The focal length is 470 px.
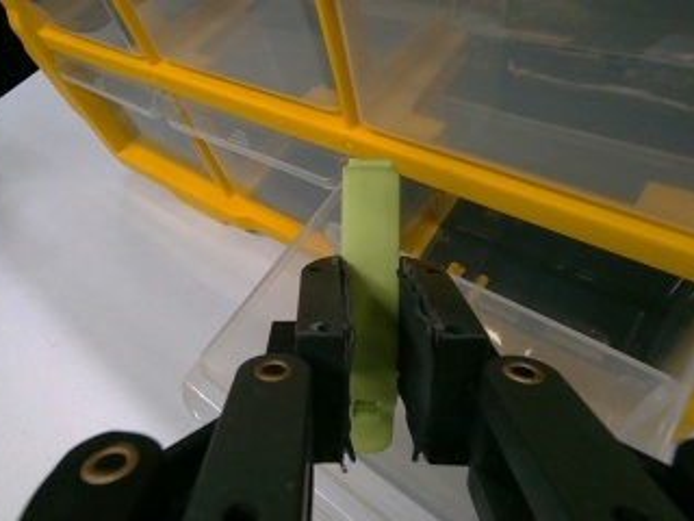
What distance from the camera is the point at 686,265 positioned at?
0.123 meters

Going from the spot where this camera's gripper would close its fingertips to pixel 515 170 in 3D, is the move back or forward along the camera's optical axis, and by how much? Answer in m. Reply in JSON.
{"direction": "forward", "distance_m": 0.026}

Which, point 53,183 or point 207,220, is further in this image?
point 53,183

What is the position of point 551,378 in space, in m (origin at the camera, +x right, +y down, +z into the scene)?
(0.028, 0.016, 0.066)

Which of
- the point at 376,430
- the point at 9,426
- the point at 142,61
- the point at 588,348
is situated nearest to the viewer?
the point at 376,430

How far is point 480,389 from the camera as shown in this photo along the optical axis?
6.9cm

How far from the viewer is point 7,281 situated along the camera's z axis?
1.103 feet

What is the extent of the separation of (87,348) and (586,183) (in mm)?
285

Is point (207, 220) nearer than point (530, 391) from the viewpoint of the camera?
No

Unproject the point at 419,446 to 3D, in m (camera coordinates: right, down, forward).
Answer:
(0.011, 0.029, 0.075)

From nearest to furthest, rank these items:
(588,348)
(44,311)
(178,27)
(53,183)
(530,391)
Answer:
(530,391)
(588,348)
(178,27)
(44,311)
(53,183)

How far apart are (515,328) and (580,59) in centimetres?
7.7

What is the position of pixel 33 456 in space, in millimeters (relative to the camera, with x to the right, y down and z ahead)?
(-174, 109, 252)

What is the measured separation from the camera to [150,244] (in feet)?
1.066

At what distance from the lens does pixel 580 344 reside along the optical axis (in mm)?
133

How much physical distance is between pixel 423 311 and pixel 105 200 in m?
0.357

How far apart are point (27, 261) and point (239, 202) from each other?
0.607 ft

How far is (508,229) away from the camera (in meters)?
0.245

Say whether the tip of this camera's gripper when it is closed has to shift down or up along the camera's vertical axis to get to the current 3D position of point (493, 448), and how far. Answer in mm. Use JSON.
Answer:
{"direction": "down", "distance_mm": 20}

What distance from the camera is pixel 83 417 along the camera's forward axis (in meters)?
0.259

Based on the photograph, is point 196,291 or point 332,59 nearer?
point 332,59

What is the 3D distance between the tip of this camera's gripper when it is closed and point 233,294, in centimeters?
18.8

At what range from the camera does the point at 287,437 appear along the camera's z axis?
5.5cm

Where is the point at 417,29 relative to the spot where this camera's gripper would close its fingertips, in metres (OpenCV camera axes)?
(0.015, -0.066, 0.010)

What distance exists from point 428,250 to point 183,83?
145 mm

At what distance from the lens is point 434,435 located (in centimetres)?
7.4

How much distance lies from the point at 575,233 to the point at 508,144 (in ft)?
0.106
